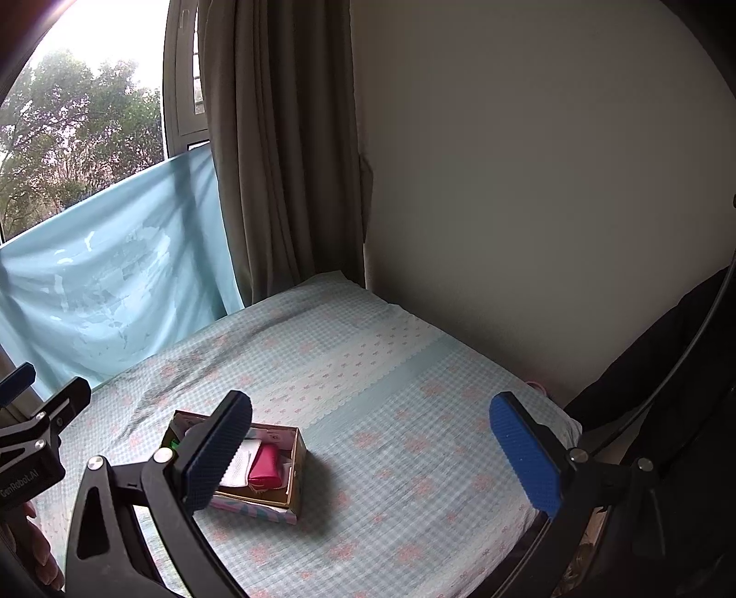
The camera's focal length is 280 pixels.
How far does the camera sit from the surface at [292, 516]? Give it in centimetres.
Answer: I'd estimate 41.9 cm.
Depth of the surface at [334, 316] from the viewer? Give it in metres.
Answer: 0.957 m, roughly.
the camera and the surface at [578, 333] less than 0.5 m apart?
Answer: no
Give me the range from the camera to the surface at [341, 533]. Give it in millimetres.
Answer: Roughly 420 mm.
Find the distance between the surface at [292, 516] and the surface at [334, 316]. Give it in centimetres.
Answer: About 65.7 cm.
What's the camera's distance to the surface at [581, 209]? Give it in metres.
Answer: I'd say 0.513 m.
